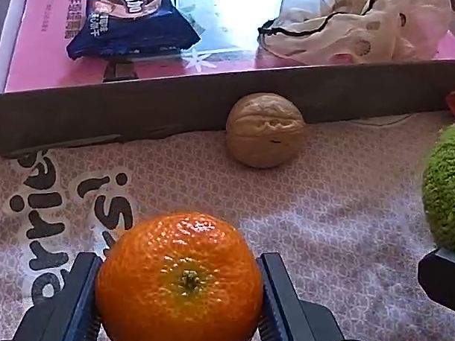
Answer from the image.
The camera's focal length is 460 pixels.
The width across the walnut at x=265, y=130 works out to 3.5 centimeters.
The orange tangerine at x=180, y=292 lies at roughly 9.4 centimeters from the camera.
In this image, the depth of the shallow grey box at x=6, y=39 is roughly 23.8 centimeters.
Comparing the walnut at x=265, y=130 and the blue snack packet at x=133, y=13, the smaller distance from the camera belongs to the walnut.
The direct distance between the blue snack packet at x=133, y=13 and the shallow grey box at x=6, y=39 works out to 7.3 centimeters.
